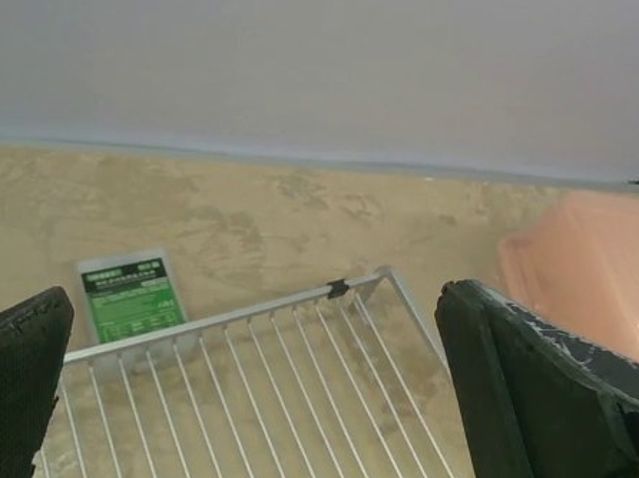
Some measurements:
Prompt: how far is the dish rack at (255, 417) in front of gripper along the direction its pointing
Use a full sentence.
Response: The along-axis distance from the fingertips to the dish rack works out to 14.1 cm.

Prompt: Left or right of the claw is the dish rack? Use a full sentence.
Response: To line up with the dish rack, the gripper must shift left.

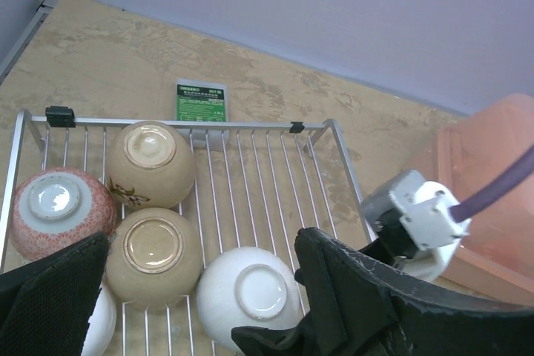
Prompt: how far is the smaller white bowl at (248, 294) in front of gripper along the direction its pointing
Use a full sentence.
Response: The along-axis distance from the fingertips to the smaller white bowl at (248, 294) works out to 4.7 cm.

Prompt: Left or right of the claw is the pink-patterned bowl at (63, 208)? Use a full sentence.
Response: To line up with the pink-patterned bowl at (63, 208), the gripper must shift left.

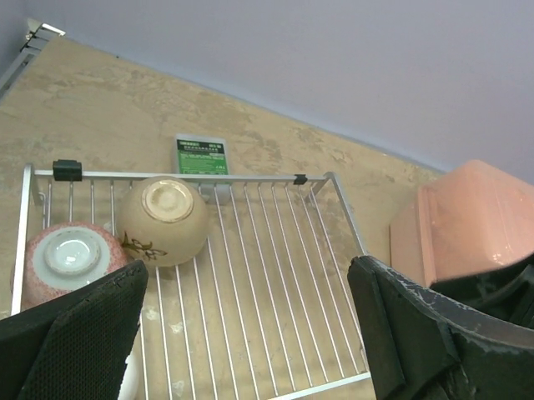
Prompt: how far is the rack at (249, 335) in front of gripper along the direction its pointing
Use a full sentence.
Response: The along-axis distance from the fingertips to the rack works out to 11.1 cm.

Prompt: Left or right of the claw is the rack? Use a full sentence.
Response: To line up with the rack, the gripper must shift left.

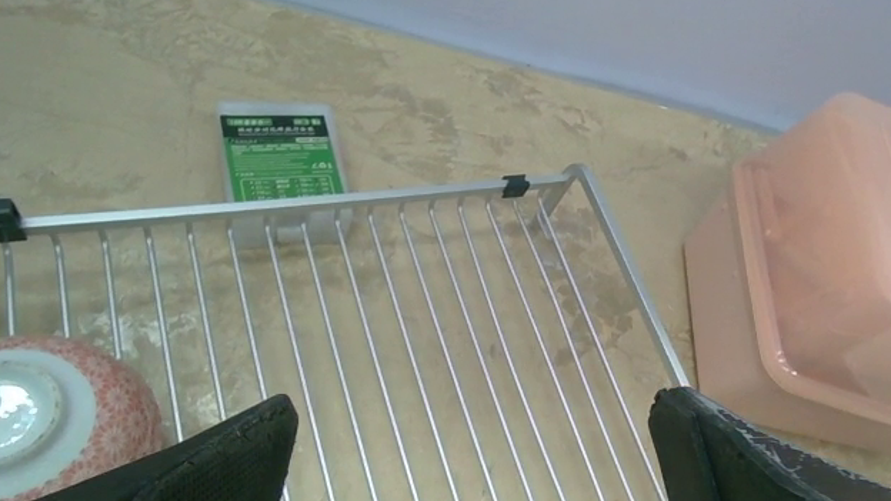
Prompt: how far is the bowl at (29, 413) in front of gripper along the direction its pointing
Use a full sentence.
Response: The along-axis distance from the fingertips to the bowl works out to 6.3 cm.

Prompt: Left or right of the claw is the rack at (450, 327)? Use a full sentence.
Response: To line up with the rack, the gripper must shift left.

